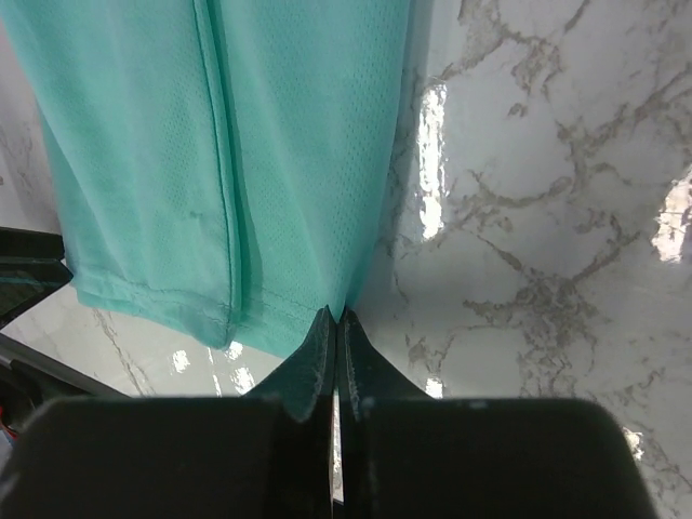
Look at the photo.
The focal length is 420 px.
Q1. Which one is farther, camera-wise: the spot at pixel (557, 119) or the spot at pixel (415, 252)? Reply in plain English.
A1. The spot at pixel (415, 252) is further.

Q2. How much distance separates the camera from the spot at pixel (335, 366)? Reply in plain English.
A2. Maybe 3.9 in.

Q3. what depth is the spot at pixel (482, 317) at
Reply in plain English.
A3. It's roughly 4.9 in from the lens.

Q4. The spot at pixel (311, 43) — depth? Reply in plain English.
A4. Close to 4.6 in.

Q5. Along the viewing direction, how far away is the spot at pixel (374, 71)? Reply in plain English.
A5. About 4.3 in.

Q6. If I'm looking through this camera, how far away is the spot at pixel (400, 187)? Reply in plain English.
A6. Looks like 4.9 in.

